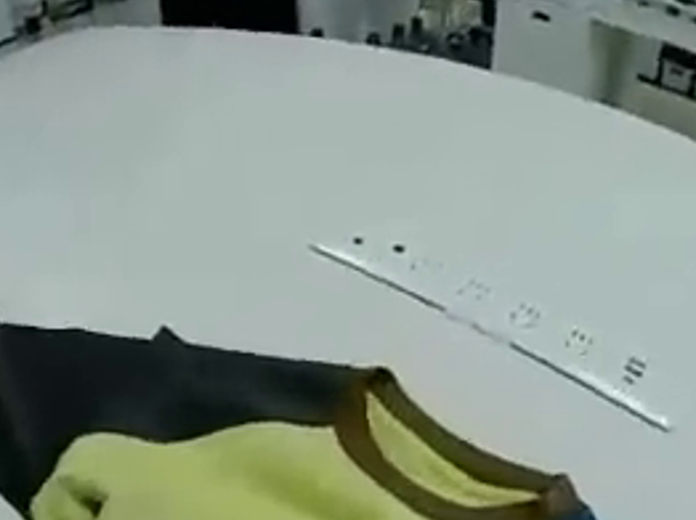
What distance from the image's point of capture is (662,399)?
0.317m

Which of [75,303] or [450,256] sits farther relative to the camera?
[450,256]

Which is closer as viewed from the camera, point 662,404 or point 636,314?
point 662,404

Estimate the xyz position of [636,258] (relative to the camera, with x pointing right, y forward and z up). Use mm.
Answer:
(254, 450, 10)

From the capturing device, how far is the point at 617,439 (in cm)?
29.2

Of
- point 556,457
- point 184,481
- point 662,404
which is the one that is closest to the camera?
point 184,481

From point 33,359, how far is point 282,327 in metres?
0.173

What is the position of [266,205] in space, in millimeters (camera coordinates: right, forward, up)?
(-72, 507, 50)

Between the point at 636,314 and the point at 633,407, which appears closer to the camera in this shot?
the point at 633,407

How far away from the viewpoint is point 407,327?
369 millimetres

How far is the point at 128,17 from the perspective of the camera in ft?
15.362

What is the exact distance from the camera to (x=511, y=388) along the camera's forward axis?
1.064ft

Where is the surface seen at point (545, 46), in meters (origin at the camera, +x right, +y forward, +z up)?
(0.748, 1.921, 0.821)

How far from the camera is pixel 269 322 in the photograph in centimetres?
37.1

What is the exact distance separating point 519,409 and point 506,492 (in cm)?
6.2

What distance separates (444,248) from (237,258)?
16.4cm

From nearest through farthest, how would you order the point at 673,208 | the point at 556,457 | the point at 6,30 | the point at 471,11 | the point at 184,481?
the point at 184,481, the point at 556,457, the point at 673,208, the point at 471,11, the point at 6,30

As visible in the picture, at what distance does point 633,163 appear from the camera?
62.6cm

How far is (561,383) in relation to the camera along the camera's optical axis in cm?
32.8

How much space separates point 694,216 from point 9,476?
2.140ft

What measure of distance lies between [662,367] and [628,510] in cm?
12.6

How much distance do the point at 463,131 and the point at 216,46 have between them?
666mm

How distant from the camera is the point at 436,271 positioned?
42.0 cm
